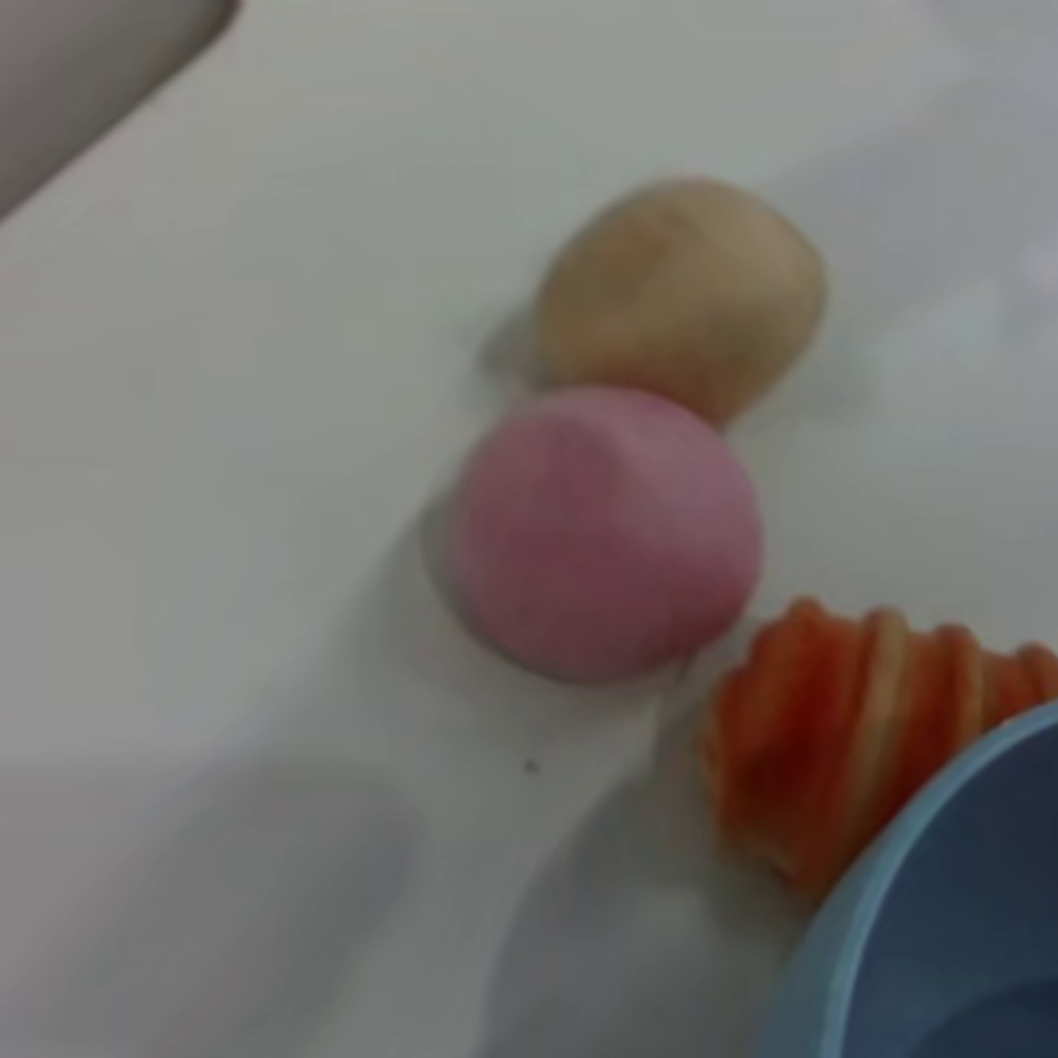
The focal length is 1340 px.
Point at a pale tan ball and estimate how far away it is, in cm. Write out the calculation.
Position in the image: (684, 296)
Endpoints: (551, 264), (819, 328)
Apparent size = √((819 − 551)² + (328 − 264)²) = 276 px
Actual size ≈ 6.0 cm
Distance = focal length × actual size / apparent size = 1340 × 6.0 / 276 = 29.1 cm
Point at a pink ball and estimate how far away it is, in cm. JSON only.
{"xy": [607, 534], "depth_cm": 25.5}
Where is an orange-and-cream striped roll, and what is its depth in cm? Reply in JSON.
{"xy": [858, 717], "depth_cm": 23.6}
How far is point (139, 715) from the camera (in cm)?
27.8
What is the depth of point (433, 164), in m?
0.361
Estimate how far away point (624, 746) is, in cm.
27.5
